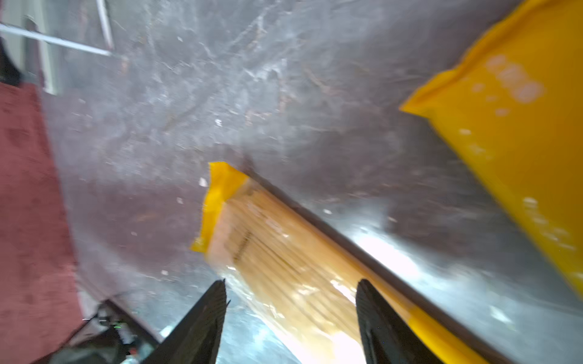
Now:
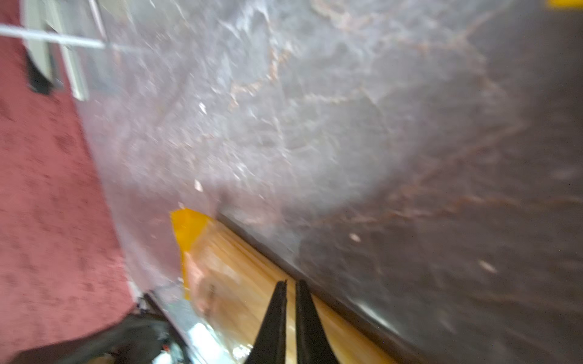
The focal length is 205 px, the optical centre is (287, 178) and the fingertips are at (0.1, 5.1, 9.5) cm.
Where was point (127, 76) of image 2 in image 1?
[135, 85]
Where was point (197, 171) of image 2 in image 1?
[203, 170]
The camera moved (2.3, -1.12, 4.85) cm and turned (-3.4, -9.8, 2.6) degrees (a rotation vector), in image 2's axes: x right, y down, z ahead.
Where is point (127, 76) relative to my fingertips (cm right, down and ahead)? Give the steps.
Same point in image 1: (135, 85)
Lens distortion: small
With the camera's turn undone = (135, 85) rotated by (3.4, 9.8, -2.6) degrees = (177, 86)
Shift in x = 177 - 127 = 50 px
Pixels from centre = 177 - 287 = -110 px
Depth = (focal length * move right - pixels from centre * move ahead) / shift = (205 * 2.3 - (-110) * 4.85) / 50 = (471.5 - (-533.5)) / 50 = 1005 / 50 = 20.1 cm
Right of the camera ~ -15.8 cm
Down from the camera ~ -9.3 cm
Offset = (right, down, depth) - fingertips = (-15.8, -9.3, 20.1) - (0.1, 5.1, 9.5) = (-15.9, -14.4, 10.6) cm
Between the fingers? no
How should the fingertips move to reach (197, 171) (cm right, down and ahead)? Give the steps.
Same point in image 1: (203, 170)
Lens distortion: small
With the camera's turn undone = (203, 170) rotated by (3.4, 9.8, -2.6) degrees = (241, 161)
Shift in x = 241 - 197 = 44 px
Pixels from centre = 241 - 287 = -46 px
Depth = (focal length * move right - pixels from centre * move ahead) / shift = (205 * 2.3 - (-46) * 4.85) / 44 = (471.5 - (-223.1)) / 44 = 694.6 / 44 = 15.8 cm
Right of the camera = (x - centre x) * depth / focal length = (197 - 287) * 15.8 / 205 = -6.9 cm
Down from the camera = (y - centre y) * depth / focal length = (171 - 178) * 15.8 / 205 = -0.5 cm
Offset = (right, down, depth) - fingertips = (-6.9, -0.5, 15.8) - (0.1, 5.1, 9.5) = (-7.0, -5.6, 6.3) cm
Between the fingers? no
